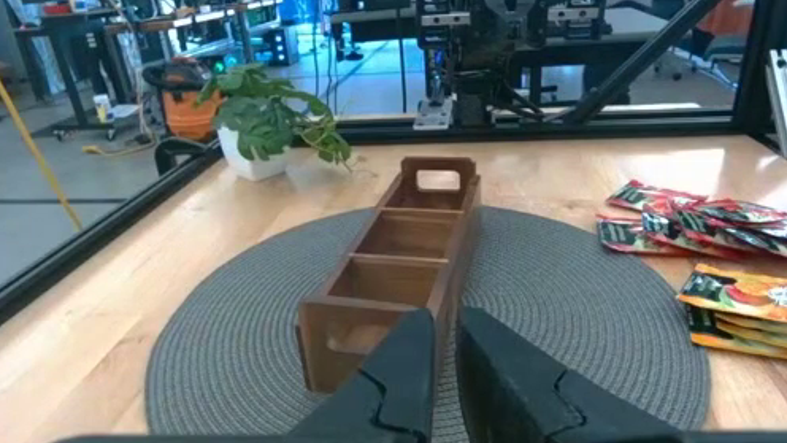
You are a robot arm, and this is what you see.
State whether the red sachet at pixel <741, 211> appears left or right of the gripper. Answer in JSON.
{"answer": "right"}

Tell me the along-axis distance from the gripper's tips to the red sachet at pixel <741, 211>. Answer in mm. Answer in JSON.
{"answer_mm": 313}

